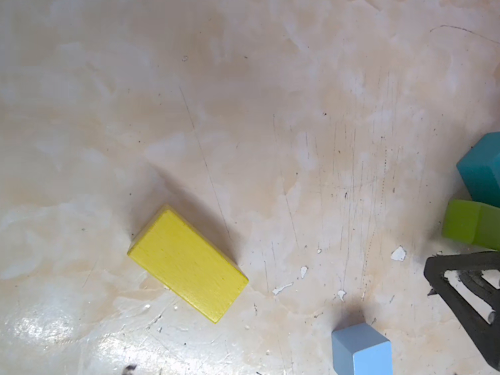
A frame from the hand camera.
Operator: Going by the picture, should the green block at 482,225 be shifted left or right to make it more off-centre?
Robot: right
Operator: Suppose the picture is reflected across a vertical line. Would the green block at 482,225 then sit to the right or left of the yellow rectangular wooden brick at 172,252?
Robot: left
